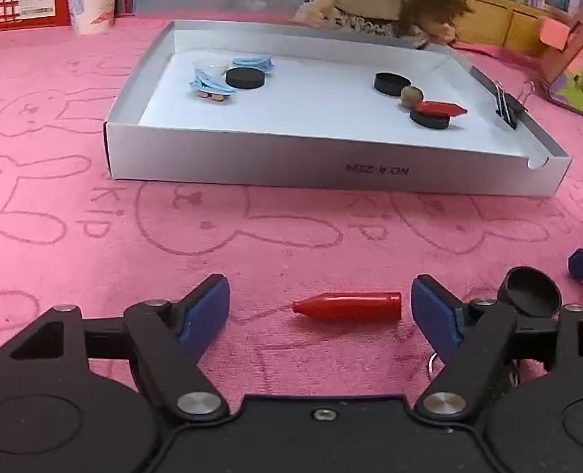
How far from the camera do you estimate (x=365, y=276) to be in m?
0.194

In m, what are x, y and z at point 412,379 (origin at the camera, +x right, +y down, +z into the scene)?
(0.047, 0.058, 0.156)

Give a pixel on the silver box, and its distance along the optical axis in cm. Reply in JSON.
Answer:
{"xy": [271, 159], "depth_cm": 21.8}

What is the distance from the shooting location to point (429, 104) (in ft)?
1.008

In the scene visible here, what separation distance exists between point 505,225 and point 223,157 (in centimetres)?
17.3

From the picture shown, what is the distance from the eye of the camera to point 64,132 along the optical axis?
0.255 metres

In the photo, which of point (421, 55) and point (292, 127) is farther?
point (421, 55)

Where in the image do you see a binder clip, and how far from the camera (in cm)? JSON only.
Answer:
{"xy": [510, 107], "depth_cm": 30.0}

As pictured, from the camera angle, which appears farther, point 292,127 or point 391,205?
point 292,127

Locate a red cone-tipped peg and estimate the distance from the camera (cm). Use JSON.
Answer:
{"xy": [347, 305], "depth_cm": 16.6}

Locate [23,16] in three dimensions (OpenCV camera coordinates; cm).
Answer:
(-38.2, -28.6, 43.3)

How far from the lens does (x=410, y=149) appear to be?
0.721ft

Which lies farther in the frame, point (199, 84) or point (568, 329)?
point (199, 84)

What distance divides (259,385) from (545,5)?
2.355ft

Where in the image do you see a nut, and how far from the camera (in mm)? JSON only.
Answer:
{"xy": [412, 97], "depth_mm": 326}

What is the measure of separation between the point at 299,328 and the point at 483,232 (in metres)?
0.129

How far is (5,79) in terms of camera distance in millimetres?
311

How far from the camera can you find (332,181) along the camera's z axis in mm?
231

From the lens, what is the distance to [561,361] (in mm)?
66

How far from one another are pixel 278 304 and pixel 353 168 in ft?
0.299

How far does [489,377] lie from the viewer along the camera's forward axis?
2.66 inches
